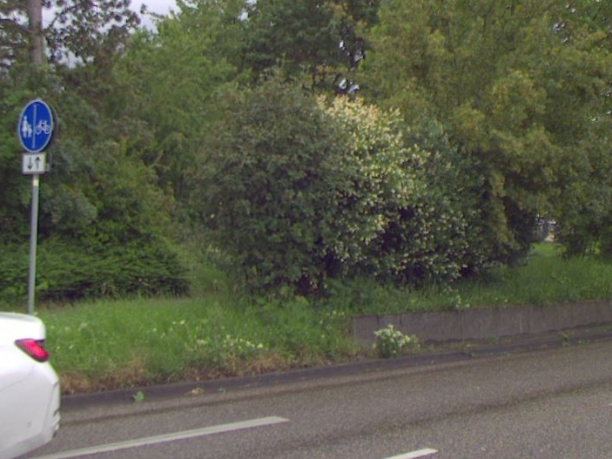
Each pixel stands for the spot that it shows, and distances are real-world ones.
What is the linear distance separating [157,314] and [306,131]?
3.42m

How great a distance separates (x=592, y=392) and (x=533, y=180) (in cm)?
593

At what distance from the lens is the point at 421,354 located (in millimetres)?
12280

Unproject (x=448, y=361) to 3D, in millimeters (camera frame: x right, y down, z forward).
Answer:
(1945, 1741, 11940)

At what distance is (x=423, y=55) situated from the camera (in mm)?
16028

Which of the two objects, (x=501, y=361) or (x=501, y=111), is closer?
(x=501, y=361)

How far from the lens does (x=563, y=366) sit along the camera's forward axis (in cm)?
1158

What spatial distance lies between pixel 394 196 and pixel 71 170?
922cm

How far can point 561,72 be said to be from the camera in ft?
48.6

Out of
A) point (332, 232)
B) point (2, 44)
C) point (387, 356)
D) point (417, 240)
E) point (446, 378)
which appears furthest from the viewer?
point (2, 44)

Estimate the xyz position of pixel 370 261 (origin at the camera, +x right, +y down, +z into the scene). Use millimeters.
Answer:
(1006, 489, 13687)

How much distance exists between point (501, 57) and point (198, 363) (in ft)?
35.0

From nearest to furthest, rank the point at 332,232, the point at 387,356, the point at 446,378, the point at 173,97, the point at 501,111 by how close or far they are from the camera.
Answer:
the point at 446,378 < the point at 387,356 < the point at 332,232 < the point at 501,111 < the point at 173,97

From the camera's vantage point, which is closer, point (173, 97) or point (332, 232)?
point (332, 232)

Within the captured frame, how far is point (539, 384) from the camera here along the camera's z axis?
32.3 ft

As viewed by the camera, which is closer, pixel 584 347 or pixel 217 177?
pixel 217 177

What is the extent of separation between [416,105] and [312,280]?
12.7 ft

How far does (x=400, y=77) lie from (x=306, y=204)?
466cm

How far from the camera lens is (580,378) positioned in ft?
34.3

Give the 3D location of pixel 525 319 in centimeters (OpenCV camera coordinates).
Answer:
(375, 147, 1501)

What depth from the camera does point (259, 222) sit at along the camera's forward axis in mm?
11715

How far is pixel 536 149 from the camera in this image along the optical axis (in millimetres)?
13759

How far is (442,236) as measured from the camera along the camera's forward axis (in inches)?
548
